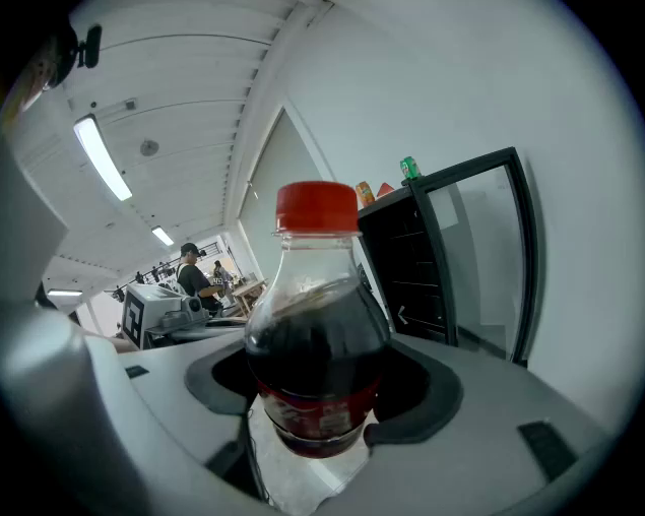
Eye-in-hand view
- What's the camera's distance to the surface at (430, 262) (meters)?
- 0.772 m
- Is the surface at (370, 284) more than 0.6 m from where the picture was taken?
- Yes
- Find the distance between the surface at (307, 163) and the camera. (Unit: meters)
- 1.456 m
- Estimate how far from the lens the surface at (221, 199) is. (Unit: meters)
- 3.185 m
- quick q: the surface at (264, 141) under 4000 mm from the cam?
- Yes
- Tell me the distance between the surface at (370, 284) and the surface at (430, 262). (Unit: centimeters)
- 63.5 cm
